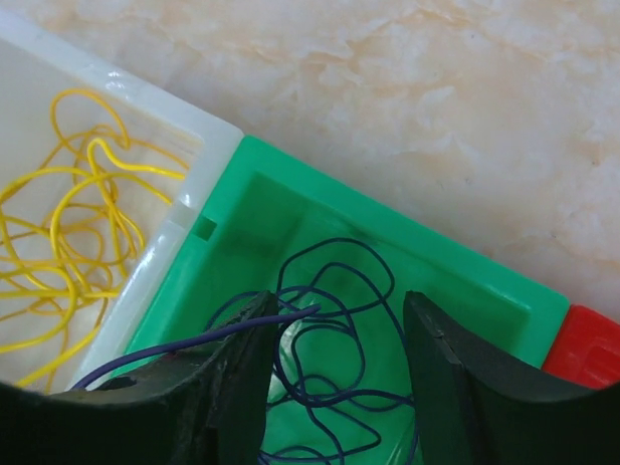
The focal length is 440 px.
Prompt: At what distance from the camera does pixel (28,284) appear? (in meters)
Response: 0.233 meters

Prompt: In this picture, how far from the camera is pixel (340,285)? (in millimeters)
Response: 214 millimeters

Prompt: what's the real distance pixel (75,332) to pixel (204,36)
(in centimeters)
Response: 16.9 centimeters

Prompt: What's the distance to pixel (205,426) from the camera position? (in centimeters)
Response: 7.8 centimeters

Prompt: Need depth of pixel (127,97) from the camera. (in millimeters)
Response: 160 millimeters

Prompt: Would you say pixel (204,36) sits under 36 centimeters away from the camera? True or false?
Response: true

